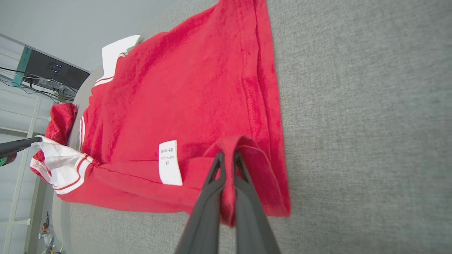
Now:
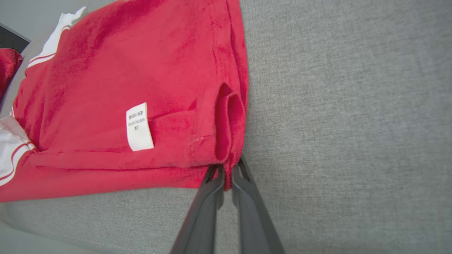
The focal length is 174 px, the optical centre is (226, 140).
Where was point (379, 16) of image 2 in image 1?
out of view
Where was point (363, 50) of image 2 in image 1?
out of view
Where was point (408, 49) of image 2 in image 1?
out of view
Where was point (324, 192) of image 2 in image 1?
out of view
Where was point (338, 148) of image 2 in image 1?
out of view
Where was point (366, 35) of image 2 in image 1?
out of view
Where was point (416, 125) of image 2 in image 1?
out of view
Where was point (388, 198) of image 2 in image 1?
out of view
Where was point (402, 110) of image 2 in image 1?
out of view
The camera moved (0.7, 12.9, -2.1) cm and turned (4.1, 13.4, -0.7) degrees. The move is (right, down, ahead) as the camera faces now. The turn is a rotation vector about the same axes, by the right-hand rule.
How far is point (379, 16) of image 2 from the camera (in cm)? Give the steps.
Same point in image 1: out of view, so can't triangulate
Depth ~ 10.6 cm
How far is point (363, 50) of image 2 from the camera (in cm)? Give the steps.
Same point in image 1: out of view, so can't triangulate
Depth ~ 10.4 cm
